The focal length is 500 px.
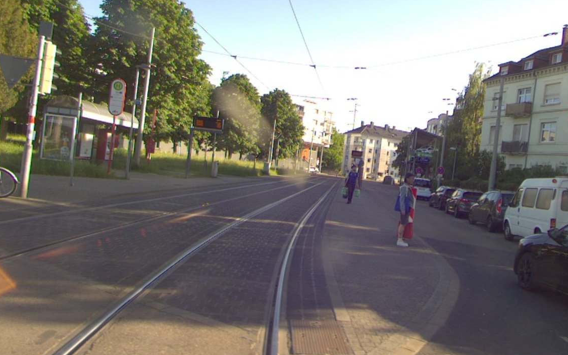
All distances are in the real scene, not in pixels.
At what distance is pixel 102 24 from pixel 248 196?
854 inches

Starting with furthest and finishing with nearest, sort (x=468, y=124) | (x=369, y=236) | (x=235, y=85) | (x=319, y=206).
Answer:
(x=235, y=85), (x=468, y=124), (x=319, y=206), (x=369, y=236)

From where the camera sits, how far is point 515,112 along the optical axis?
46.3 meters

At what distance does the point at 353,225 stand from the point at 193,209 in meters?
4.57

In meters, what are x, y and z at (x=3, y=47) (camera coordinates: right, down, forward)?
(-13.54, -6.15, 26.65)

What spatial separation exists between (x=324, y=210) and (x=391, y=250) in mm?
8750

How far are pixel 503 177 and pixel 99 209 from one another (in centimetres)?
2454

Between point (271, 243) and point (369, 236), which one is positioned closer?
point (271, 243)

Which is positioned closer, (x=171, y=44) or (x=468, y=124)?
(x=171, y=44)

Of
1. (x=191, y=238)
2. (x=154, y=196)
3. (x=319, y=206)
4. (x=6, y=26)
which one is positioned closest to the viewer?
(x=191, y=238)

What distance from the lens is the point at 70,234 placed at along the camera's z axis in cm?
874

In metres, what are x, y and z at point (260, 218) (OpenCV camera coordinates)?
(-0.61, 1.11, 14.26)

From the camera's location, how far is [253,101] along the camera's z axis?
81.2 meters

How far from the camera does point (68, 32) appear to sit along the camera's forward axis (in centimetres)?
3888

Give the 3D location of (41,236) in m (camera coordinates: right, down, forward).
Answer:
(-3.68, 0.87, 8.29)

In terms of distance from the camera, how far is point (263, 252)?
8764mm

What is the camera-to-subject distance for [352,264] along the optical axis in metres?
8.34

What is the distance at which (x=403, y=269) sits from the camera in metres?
8.36

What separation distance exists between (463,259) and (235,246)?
5.14 m

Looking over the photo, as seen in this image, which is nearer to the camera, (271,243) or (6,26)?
(271,243)

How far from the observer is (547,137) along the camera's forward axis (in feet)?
147

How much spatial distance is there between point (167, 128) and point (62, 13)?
10325 mm

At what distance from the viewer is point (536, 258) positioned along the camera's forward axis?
7577 mm
